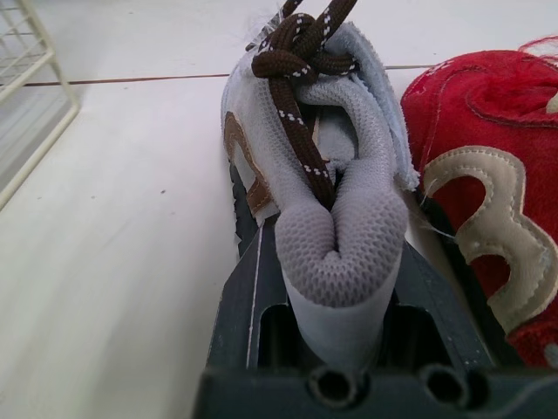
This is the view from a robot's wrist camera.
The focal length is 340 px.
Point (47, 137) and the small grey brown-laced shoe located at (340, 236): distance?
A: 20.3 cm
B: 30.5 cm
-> A
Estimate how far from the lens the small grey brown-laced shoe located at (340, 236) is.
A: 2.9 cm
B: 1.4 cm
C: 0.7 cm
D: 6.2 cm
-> D
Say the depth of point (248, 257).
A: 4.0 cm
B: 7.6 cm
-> B
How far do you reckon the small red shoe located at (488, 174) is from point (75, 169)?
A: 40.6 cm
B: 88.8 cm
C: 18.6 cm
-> C
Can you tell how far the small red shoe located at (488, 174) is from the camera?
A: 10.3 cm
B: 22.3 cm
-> A
